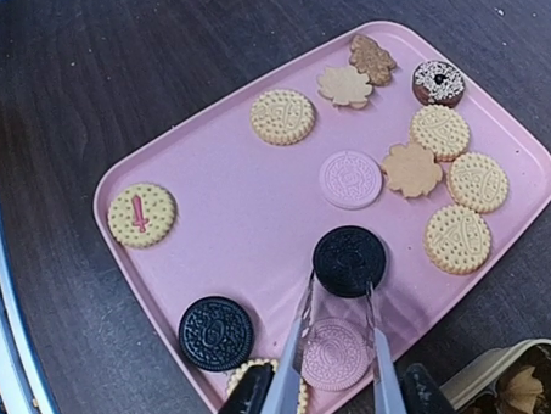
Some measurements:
left/right shift for the pink tray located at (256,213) = 53 millimetres to the left.
